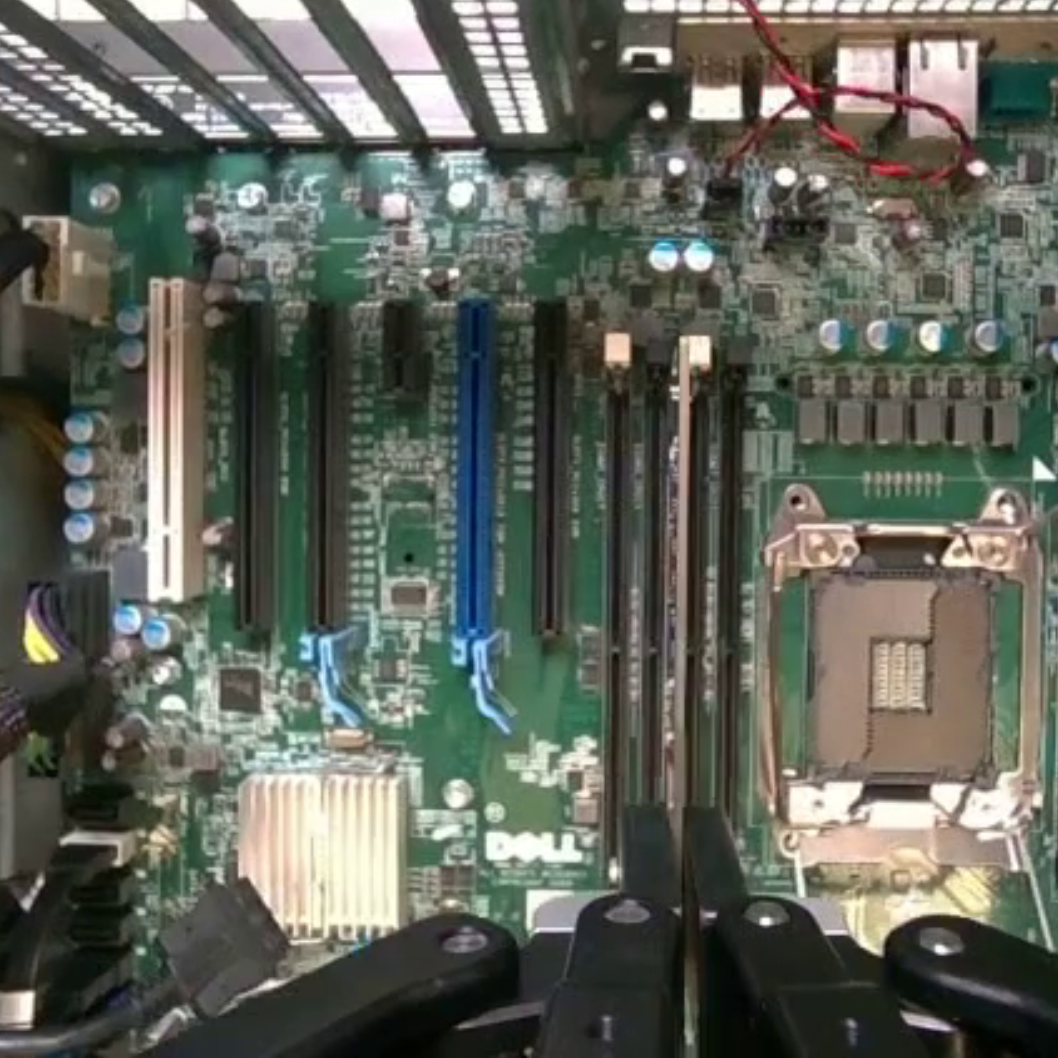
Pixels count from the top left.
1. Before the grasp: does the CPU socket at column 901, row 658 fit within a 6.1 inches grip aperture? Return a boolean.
True
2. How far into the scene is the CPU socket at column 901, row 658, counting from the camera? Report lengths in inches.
10.6 inches.
